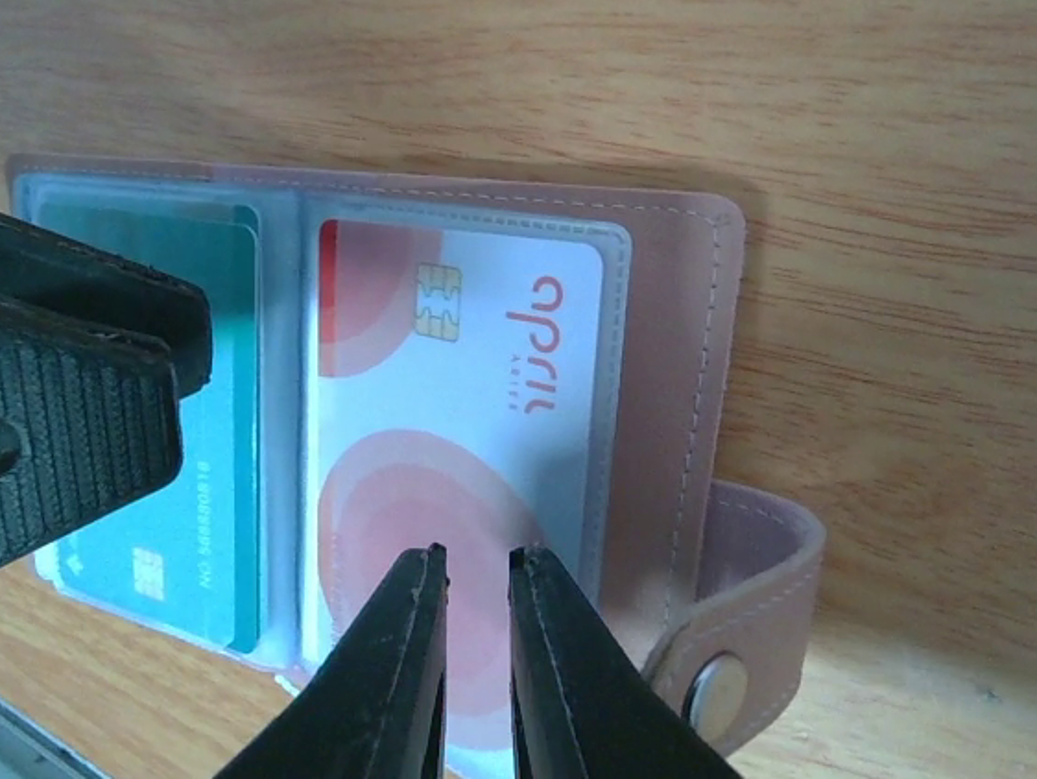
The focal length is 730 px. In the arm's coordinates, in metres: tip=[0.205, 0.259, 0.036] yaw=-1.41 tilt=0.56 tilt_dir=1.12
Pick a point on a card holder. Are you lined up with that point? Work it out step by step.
Card holder: pixel (471, 364)
Spot straight below the gripper: (525, 542)
Offset right in the image: about -0.010 m
Offset up in the image: about 0.026 m
Image right, in the arm's axes = (cos(yaw), sin(yaw)) = (cos(-1.41), sin(-1.41)) = (0.160, -0.987)
Image up, in the arm's axes = (-sin(yaw), cos(yaw)) = (0.987, 0.160)
Move = offset right * image right + offset up * image up = -0.010 * (0.160, -0.987) + 0.026 * (0.987, 0.160) = (0.024, 0.014) m
Goal = tip + move = (0.205, 0.259) + (0.024, 0.014) = (0.229, 0.273) m
Distance to move = sqrt(0.024^2 + 0.014^2) = 0.028 m
Lined up (within 0.02 m)? 0.028 >= 0.02, so no
